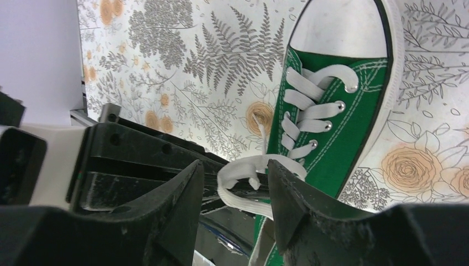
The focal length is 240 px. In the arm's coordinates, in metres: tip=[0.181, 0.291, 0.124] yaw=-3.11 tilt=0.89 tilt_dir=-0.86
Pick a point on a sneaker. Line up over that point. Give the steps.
Sneaker: pixel (344, 64)
Spot straight below the gripper: (247, 159)
Offset right in the image ≈ 0.039 m
Offset up in the image ≈ 0.063 m
Image right, in the arm's axes = (cos(yaw), sin(yaw)) = (cos(-3.11), sin(-3.11)) = (-1.000, -0.032)
Image up, in the arm's axes = (-sin(yaw), cos(yaw)) = (0.032, -1.000)
Move = offset right · image right + offset up · image up = 0.039 · (-1.000, -0.032) + 0.063 · (0.032, -1.000) = (-0.037, -0.064) m
Goal = tip + move = (0.181, 0.291) + (-0.037, -0.064) = (0.144, 0.227) m
Length of the move = √((-0.037)² + (-0.064)²) = 0.074 m
Lined up before the move (within 0.02 m)? 0.074 ≥ 0.02, so no
